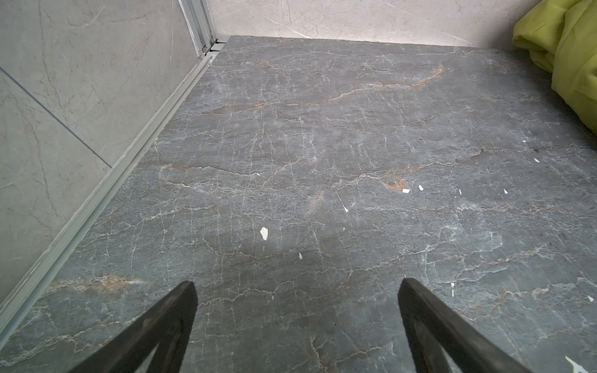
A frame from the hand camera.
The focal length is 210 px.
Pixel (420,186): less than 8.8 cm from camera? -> Nope
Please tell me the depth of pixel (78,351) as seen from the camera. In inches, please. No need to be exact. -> 5 in
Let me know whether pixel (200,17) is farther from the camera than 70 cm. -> Nope
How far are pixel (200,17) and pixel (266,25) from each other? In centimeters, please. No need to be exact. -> 13 cm
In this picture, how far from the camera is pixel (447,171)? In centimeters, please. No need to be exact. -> 20 cm
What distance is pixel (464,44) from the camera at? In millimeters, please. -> 355 mm
